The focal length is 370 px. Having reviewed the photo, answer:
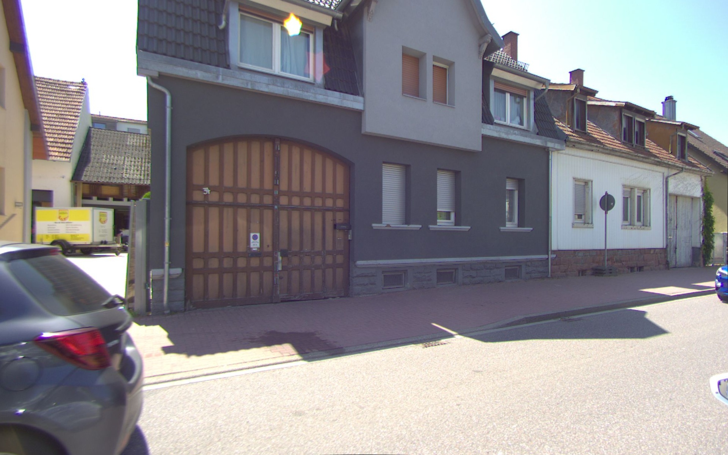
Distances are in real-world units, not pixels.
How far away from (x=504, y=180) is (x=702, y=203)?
1430 centimetres

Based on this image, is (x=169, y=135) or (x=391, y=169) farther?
(x=391, y=169)

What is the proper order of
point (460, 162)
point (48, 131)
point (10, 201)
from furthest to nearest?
point (48, 131), point (10, 201), point (460, 162)

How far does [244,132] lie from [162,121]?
4.85 feet

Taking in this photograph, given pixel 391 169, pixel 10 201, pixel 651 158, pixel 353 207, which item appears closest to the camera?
pixel 353 207

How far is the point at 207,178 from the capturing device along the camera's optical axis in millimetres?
7515

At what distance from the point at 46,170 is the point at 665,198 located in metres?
30.3

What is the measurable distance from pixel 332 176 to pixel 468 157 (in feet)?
14.1

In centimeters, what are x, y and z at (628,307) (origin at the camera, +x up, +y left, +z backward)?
(-162, -569, -813)

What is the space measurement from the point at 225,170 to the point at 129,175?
654 inches

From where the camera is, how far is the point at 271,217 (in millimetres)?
8131

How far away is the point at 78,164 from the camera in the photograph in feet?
65.5

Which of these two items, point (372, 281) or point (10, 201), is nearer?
point (372, 281)

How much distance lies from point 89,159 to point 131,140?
3360mm

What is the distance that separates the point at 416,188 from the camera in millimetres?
9852

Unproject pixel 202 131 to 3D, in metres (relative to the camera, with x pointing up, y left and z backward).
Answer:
(1.83, 3.15, -7.17)

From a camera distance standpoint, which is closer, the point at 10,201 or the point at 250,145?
the point at 250,145

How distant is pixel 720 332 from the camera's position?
6011mm

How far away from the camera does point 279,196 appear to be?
8241 millimetres

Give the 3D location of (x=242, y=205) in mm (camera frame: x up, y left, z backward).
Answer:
(502, 2619, -7876)

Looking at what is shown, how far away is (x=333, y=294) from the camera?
8.85 meters

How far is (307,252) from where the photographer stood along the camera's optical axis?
858 cm

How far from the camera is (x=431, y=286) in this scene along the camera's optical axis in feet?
32.2
